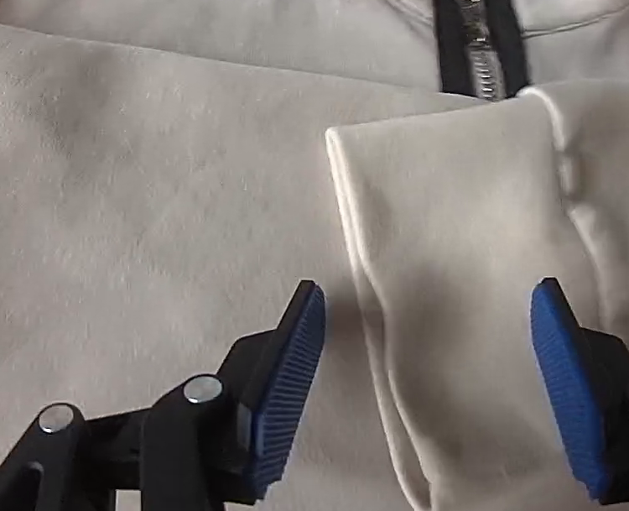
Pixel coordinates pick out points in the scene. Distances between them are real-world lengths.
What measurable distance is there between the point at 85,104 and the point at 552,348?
12.9cm

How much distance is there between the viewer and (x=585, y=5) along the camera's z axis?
18.3 centimetres

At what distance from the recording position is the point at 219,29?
0.145m

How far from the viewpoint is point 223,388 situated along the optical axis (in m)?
0.086

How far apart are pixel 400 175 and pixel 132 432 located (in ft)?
0.322

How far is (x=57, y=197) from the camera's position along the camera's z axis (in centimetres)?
12.0

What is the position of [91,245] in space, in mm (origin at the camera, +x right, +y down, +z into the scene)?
(-57, 0, 122)

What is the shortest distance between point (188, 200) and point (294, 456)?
0.072m

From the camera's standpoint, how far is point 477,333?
0.471 ft

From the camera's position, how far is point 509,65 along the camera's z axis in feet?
0.558

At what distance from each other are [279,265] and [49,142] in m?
0.070

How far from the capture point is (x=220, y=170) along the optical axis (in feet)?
0.456

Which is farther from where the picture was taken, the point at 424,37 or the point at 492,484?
the point at 424,37

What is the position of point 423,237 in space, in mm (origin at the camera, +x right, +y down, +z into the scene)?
(30, -5, 143)

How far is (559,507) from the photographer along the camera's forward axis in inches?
5.61

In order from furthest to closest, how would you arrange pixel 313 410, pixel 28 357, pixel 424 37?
pixel 424 37 → pixel 313 410 → pixel 28 357

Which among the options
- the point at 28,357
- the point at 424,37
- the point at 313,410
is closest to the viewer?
the point at 28,357

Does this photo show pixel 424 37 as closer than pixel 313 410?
No

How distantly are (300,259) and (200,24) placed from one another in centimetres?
7.7

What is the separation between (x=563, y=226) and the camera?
0.147 metres

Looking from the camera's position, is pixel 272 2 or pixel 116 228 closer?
pixel 116 228

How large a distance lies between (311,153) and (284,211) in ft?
0.063

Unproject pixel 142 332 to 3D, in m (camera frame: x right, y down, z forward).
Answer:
(-0.043, 0.020, 0.122)
